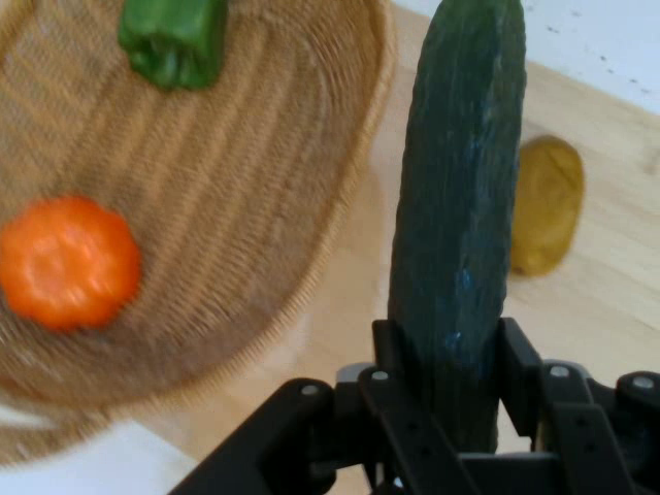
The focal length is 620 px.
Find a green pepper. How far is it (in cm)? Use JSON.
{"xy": [173, 39], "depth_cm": 40.2}
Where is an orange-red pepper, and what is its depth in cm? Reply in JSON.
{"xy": [68, 260], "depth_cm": 37.1}
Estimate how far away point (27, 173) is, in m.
0.434
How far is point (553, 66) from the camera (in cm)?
44.9
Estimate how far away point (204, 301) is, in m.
0.414
